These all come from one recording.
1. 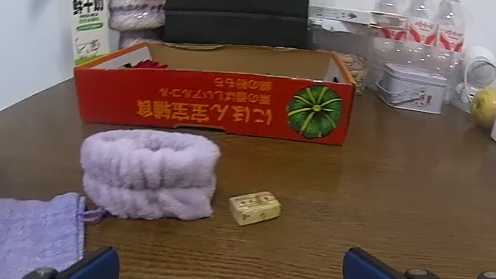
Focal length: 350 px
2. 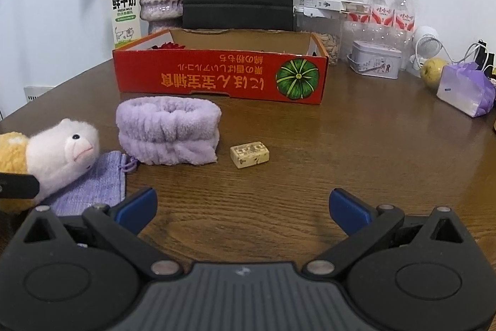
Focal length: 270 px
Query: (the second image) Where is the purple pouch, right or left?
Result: right
